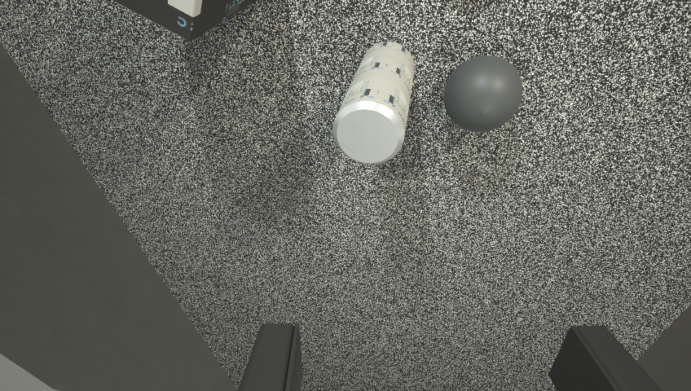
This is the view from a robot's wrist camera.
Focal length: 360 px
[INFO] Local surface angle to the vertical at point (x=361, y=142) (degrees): 90
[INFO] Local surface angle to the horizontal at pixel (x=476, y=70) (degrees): 65
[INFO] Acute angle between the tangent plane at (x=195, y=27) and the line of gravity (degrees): 1
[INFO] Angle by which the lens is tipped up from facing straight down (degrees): 43
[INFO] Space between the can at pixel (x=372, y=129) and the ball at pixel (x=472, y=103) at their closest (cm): 3.0
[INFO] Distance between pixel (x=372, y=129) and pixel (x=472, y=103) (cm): 10.2
